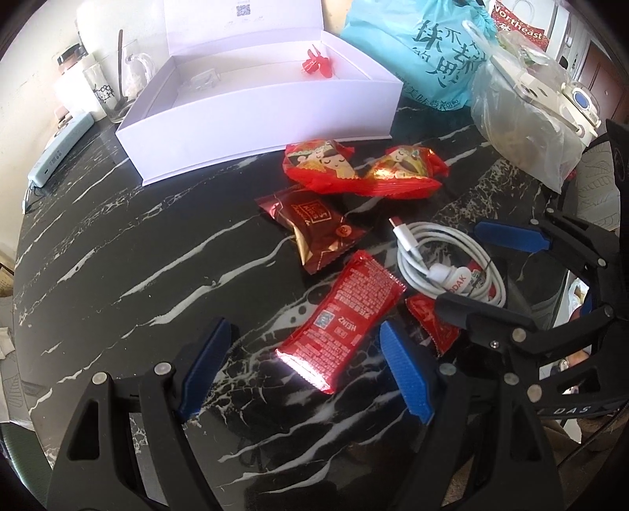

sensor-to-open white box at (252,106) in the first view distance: 141 mm
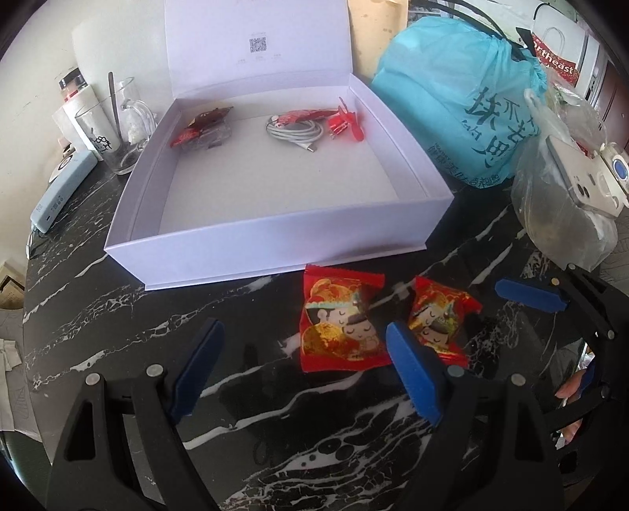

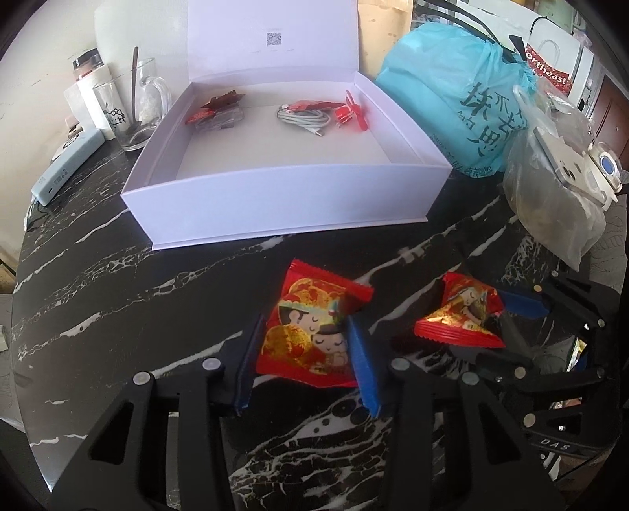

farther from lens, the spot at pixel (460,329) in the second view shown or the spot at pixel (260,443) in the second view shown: the spot at pixel (460,329) in the second view shown
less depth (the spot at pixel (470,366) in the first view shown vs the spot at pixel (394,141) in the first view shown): the spot at pixel (470,366) in the first view shown
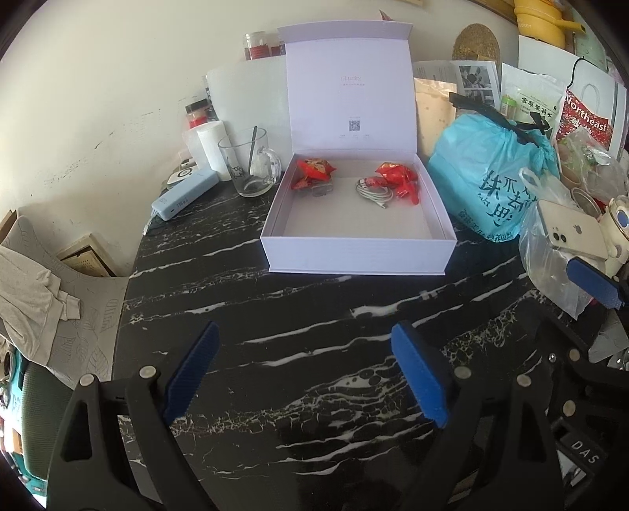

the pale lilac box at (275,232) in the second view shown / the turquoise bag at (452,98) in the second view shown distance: 178 mm
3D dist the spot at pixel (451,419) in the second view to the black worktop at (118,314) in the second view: 222 mm
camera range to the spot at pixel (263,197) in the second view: 201 mm
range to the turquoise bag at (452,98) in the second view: 140 mm
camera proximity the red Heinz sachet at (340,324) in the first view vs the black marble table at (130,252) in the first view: the red Heinz sachet
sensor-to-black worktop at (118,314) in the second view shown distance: 150 mm
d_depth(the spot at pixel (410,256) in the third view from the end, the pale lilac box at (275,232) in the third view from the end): 44 mm
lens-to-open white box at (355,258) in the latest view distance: 269 mm
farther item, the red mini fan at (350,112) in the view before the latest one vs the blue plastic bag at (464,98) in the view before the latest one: the red mini fan
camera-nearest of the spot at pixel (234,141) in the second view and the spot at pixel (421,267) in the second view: the spot at pixel (421,267) in the second view
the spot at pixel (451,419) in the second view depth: 48 mm
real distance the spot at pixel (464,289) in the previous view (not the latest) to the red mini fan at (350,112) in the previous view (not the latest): 224 mm
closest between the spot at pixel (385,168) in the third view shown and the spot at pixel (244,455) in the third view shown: the spot at pixel (244,455) in the third view shown
